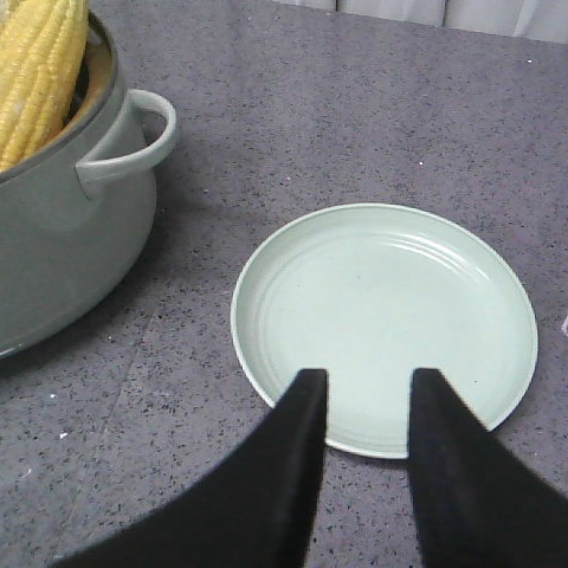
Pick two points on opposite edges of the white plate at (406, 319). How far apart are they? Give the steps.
Real size ≈ 19.4 cm
Edges: (245, 371), (519, 283)
Apparent size = sqrt((519 - 245)^2 + (371 - 283)^2) = 288 px
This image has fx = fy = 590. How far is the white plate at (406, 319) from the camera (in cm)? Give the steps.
Depth = focal length * real size / apparent size = 590 * 19.4 / 288 = 39.7 cm
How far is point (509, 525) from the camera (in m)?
0.07
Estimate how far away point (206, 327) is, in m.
0.39
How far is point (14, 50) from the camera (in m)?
0.33
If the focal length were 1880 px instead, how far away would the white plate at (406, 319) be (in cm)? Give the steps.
Depth = focal length * real size / apparent size = 1880 * 19.4 / 288 = 126.6 cm
